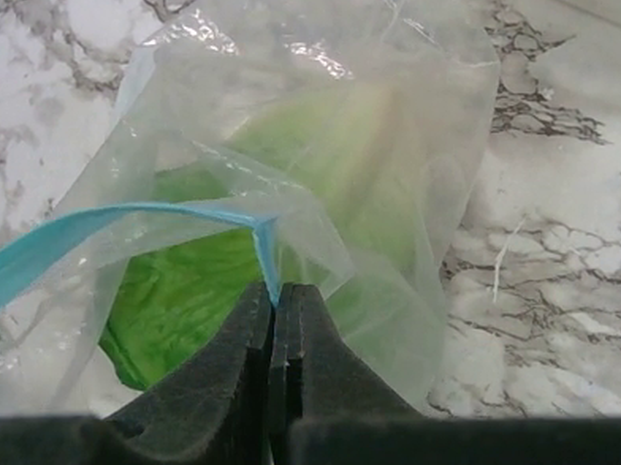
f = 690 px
1. Less than 120 millimeters between the lens and pixel (598, 244)? (Y/N)
N
2. what depth is pixel (485, 378) at
303 millimeters
3. How far into the scene is pixel (91, 57), counting from the camera?
477 millimeters
